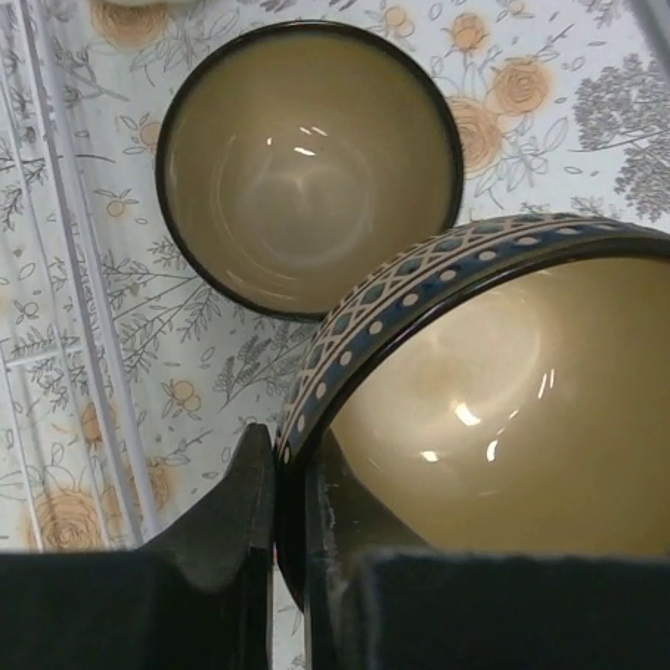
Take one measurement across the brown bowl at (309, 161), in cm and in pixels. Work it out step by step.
True size ≈ 12.1 cm
Edges: (179, 247), (424, 73)
Size in the image = √((424 − 179)² + (247 − 73)²) = 301 px
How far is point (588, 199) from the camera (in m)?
0.327
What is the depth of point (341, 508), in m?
0.092
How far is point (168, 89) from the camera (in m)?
0.322
